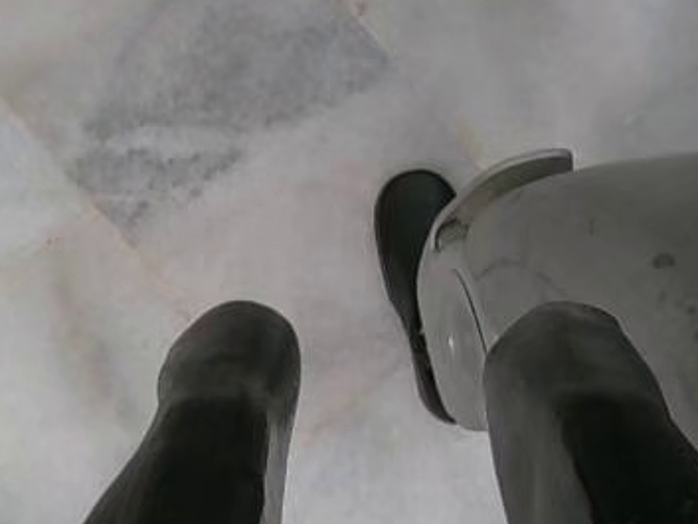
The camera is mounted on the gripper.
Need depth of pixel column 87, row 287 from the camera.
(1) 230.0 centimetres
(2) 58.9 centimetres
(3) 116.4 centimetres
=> 2
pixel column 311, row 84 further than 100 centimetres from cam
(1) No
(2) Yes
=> 1
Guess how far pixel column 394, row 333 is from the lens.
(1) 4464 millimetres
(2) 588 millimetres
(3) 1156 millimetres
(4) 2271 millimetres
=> 2
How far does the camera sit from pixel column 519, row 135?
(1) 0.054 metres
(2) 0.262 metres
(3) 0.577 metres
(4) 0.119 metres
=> 3
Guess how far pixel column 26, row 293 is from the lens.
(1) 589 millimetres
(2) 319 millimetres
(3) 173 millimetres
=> 1
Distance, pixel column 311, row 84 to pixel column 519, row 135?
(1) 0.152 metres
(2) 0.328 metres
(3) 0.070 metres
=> 1
